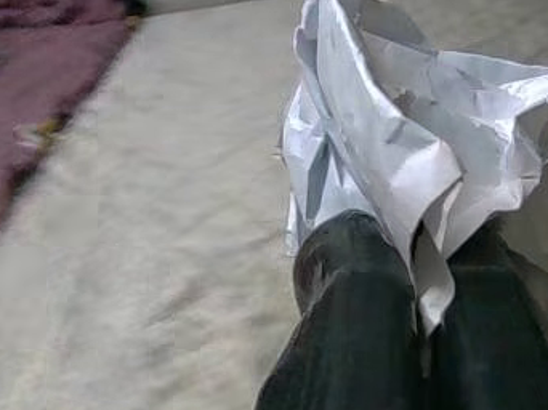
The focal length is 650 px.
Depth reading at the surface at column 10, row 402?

24.1 inches

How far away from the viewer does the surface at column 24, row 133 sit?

38.9 inches

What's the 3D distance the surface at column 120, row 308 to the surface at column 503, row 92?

24.7 inches

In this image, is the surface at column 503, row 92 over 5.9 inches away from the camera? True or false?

false

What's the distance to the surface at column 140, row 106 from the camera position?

41.4 inches

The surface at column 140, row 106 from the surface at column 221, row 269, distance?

17.6 inches

